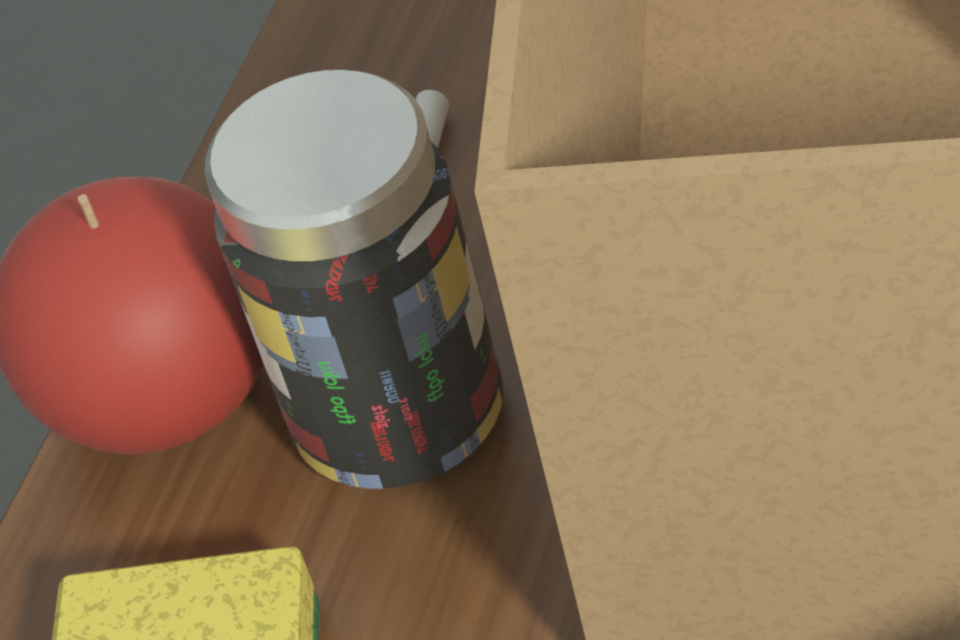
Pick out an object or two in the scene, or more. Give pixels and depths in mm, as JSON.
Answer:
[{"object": "jar", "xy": [355, 277], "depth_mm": 540}]

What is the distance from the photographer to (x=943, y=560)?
1.660ft

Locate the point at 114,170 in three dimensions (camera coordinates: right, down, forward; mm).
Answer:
(-339, -139, 2081)

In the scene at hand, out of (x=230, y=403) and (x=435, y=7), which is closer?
(x=230, y=403)

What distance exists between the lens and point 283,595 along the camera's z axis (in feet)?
1.83

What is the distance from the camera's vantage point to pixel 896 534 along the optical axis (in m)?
0.50

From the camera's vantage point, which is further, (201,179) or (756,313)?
(201,179)

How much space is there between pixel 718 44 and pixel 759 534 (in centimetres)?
23.5

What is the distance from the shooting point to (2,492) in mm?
1838

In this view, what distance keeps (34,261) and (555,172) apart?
0.21 meters

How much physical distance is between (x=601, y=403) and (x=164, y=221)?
0.544ft

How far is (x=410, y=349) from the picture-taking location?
1.845ft

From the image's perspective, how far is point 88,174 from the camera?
208.4 centimetres

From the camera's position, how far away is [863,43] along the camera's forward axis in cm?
68.6

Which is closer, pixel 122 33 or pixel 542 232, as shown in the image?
pixel 542 232

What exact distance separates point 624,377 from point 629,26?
0.22m

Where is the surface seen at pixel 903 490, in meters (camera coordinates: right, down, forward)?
(0.092, 0.037, 0.488)

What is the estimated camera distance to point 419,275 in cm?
55.0
